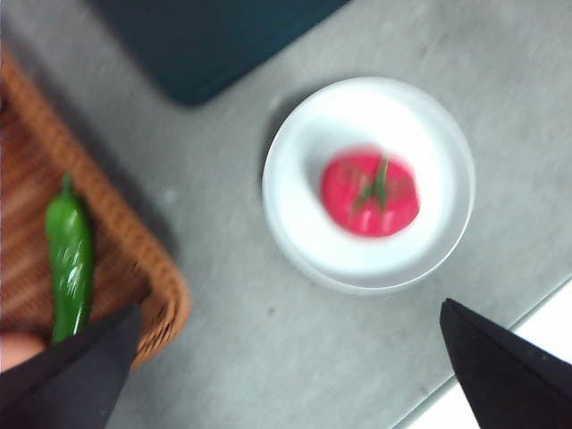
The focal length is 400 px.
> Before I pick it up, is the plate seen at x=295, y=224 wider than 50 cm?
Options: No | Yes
No
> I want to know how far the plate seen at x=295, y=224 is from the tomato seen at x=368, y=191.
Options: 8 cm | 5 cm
8 cm
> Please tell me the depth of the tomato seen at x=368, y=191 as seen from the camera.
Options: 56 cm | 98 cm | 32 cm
32 cm
